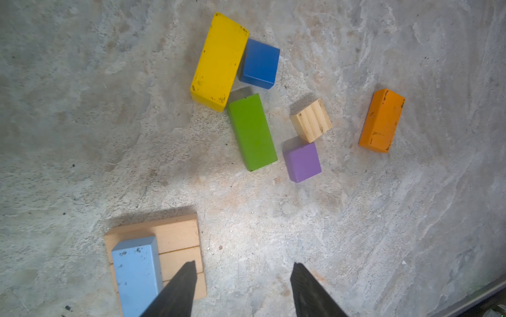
[request] Sweeping the yellow painted block @ (219,61) farther from the purple cube @ (302,162): fingers go on which side of the yellow painted block @ (219,61), left or right, in the camera view?
a: left b: right
[reply] b: right
[request] To come at the small ridged tan cube @ (310,121) from its side facing away from the gripper, should you approach it from its right or left, in the camera's view?
a: left b: right
[reply] b: right
[request] If the small ridged tan cube @ (310,121) and the yellow painted block @ (219,61) traded places, would the yellow painted block @ (219,61) then be on the right or left of the small ridged tan cube @ (310,121) in the photo?
a: right b: left
[reply] a: right
[request] If the gripper's shell got scuffed by the orange bar @ (381,121), which side, right or left in the camera's view, would the scuff least likely be on?
a: right b: left
[reply] b: left
[request] To slide the green bar @ (252,131) away from the orange bar @ (381,121), which way should I push it, right or left, from the camera's view?
a: right b: left
[reply] b: left
[request] If this photo were flipped upside down, would the green bar @ (252,131) appear above the dark-blue cube @ (260,64)?
a: yes b: no
[reply] a: yes
